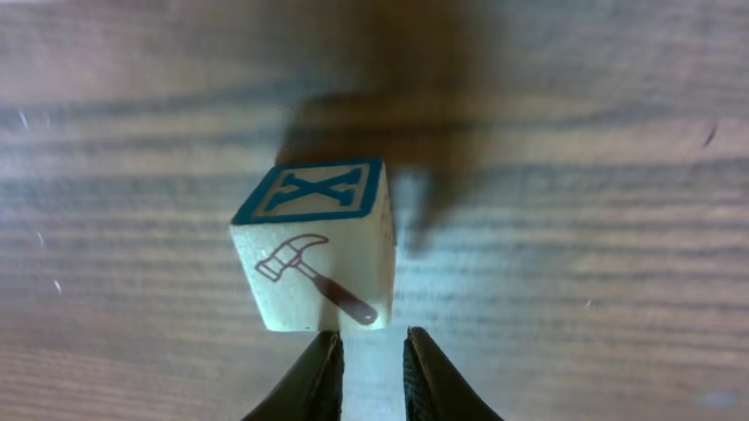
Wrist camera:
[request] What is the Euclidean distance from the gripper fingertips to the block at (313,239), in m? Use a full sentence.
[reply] The distance from the fingertips to the block at (313,239) is 0.037 m.
